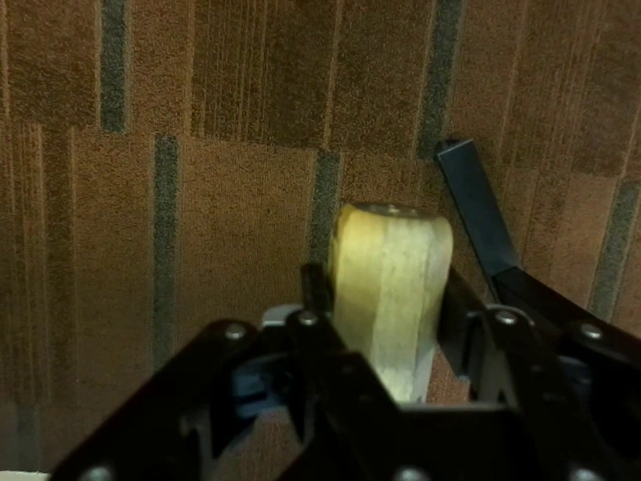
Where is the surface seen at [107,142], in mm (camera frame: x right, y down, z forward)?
(-435, -200, 975)

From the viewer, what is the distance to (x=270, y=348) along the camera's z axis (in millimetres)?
120

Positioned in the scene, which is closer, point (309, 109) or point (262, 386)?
point (262, 386)

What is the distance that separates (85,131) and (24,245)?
28.7 centimetres

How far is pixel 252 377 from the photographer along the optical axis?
0.378ft

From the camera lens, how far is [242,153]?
3.266ft

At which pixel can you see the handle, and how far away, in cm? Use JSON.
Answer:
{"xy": [392, 260], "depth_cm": 14.1}

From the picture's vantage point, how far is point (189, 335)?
108.5 cm

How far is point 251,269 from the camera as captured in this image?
105.5 centimetres

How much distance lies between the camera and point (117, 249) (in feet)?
3.378

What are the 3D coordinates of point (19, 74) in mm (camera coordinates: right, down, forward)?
(-596, -329, 932)

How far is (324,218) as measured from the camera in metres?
1.038

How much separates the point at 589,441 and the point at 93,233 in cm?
107.8

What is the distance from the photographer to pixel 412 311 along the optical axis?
0.145 metres

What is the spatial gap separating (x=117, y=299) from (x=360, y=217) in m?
1.030

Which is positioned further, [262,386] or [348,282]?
[348,282]

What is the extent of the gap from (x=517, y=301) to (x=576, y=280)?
0.273 m

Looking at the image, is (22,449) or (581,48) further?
(22,449)
